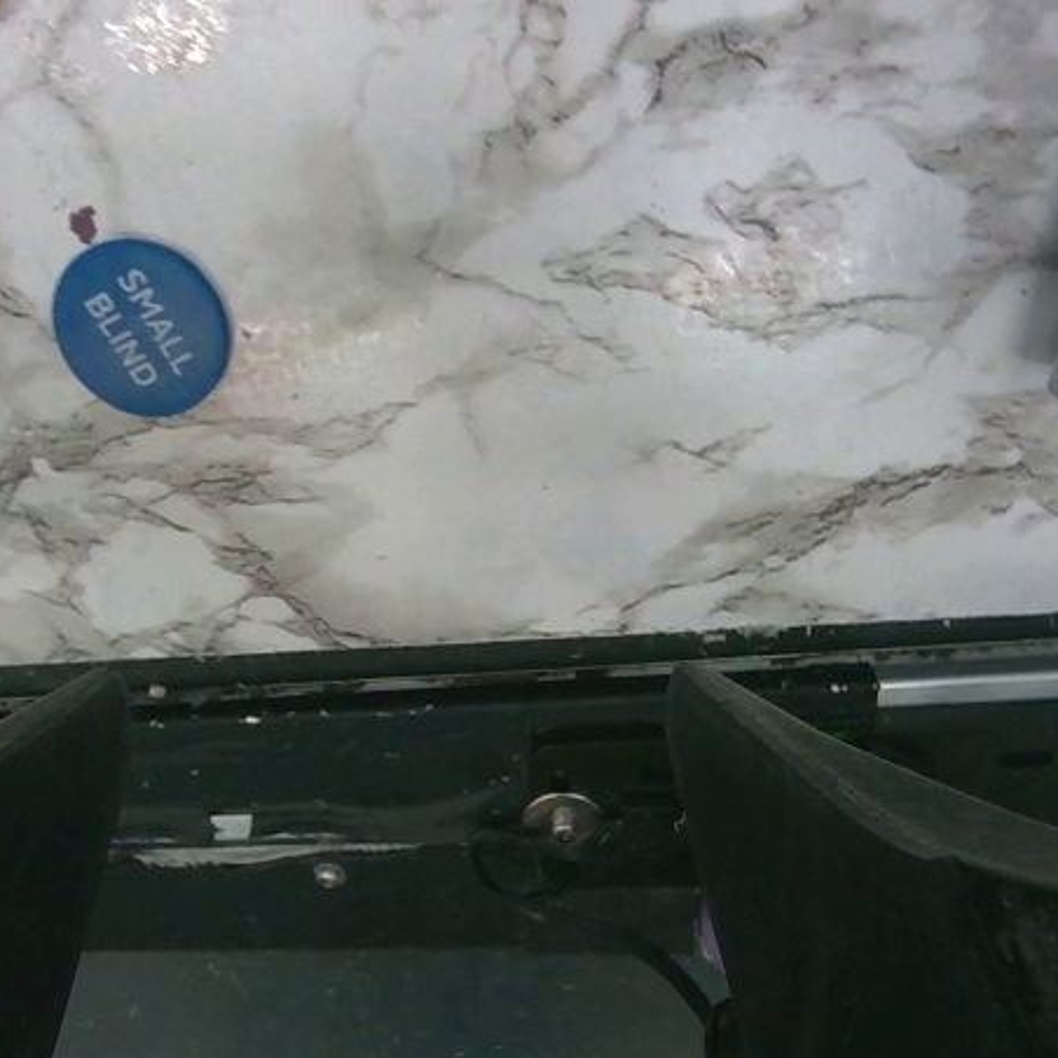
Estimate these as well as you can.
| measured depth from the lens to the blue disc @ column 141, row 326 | 248 mm |
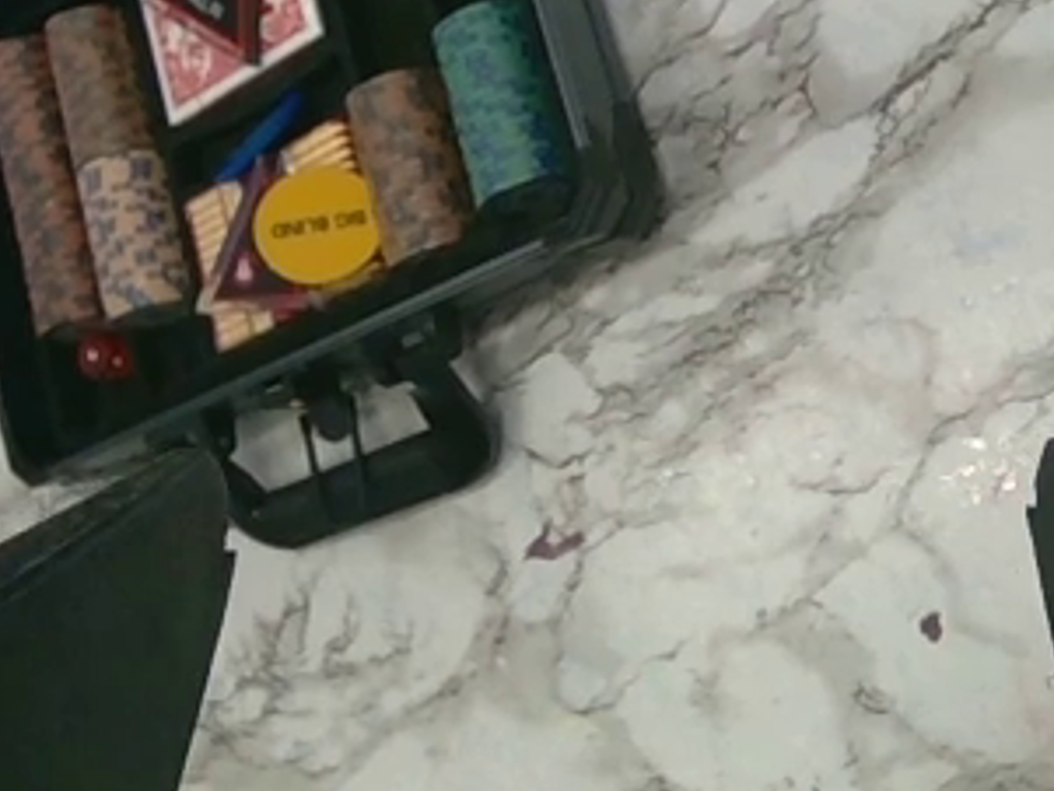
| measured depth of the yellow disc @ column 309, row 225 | 513 mm |
